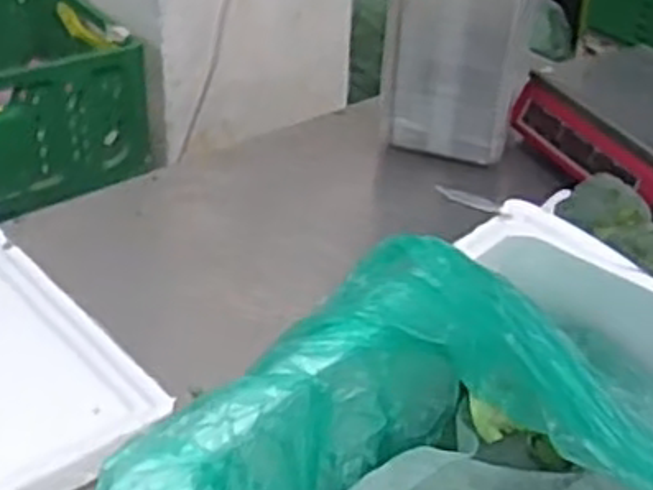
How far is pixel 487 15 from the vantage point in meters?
1.214

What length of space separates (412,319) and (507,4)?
665mm

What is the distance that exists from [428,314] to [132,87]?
1187 millimetres

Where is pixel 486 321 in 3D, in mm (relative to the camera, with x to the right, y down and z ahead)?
(102, 49, 641)

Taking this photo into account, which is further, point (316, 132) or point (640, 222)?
point (316, 132)

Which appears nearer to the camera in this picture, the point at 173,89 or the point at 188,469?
the point at 188,469

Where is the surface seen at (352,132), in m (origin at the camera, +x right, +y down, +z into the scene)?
(0.038, -0.156, 1.415)

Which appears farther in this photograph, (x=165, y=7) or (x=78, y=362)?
(x=165, y=7)

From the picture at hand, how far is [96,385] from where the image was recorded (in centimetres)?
93.6

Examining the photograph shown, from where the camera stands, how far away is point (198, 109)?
69.38 inches

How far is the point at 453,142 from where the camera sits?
131.4cm

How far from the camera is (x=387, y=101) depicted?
4.482 feet

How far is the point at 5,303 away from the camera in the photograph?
103.1cm

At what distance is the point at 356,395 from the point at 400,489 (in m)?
0.080

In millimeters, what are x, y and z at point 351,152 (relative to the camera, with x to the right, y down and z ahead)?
(35, -129, 1414)

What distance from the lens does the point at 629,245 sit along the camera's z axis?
1038 millimetres

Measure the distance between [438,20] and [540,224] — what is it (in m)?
0.578

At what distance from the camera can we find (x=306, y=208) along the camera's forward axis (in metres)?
1.412

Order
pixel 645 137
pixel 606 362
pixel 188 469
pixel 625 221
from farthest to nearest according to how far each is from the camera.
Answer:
pixel 645 137
pixel 625 221
pixel 606 362
pixel 188 469

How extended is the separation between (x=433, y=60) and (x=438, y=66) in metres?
0.012

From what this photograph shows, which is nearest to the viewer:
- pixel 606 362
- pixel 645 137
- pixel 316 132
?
pixel 606 362

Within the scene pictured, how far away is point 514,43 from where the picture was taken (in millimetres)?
1234

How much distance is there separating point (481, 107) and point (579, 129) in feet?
0.491
